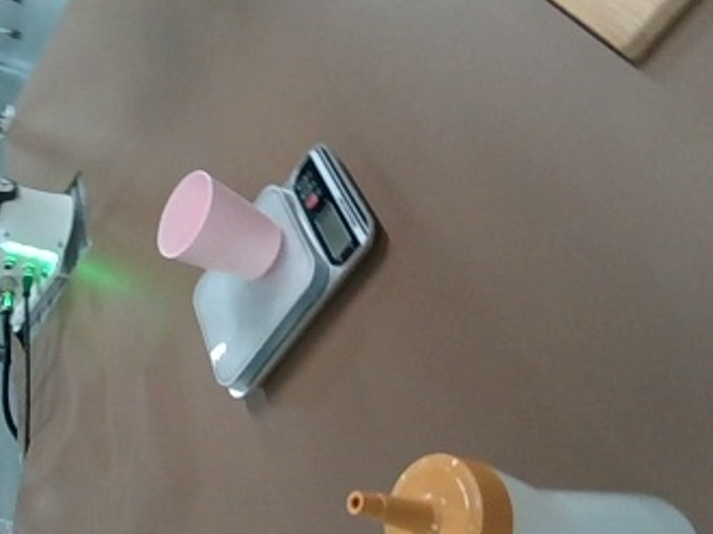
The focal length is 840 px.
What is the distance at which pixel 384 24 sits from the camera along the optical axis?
2.532 ft

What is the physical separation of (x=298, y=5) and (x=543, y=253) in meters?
0.50

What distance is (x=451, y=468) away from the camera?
1.066 feet

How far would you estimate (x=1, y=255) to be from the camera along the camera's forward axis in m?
1.18

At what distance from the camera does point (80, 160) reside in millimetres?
1319

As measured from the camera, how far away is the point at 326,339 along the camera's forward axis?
26.88 inches

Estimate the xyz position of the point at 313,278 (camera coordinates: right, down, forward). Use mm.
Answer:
(-35, 10, 668)

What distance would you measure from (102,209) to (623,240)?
0.85m

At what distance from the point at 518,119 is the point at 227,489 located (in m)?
0.39

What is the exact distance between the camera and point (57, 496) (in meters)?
0.98

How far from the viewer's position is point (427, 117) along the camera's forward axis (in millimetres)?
680

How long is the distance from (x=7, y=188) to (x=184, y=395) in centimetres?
55.1

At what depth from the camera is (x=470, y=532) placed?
30.7 cm

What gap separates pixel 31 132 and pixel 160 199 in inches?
28.88

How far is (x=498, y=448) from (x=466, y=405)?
0.04 metres

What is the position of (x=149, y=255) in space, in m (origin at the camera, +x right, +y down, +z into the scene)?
(-0.251, -0.014, 0.998)

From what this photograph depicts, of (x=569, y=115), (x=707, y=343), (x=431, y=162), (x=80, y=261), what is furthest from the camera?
(x=80, y=261)

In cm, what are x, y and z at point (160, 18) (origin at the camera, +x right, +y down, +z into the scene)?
(-29.0, -36.5, 124.0)

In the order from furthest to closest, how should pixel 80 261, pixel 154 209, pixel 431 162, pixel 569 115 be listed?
pixel 80 261 > pixel 154 209 > pixel 431 162 > pixel 569 115

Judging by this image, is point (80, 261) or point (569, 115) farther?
point (80, 261)

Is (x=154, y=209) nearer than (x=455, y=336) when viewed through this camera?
No

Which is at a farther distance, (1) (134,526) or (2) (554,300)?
(1) (134,526)

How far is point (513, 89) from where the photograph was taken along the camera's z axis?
61.4cm
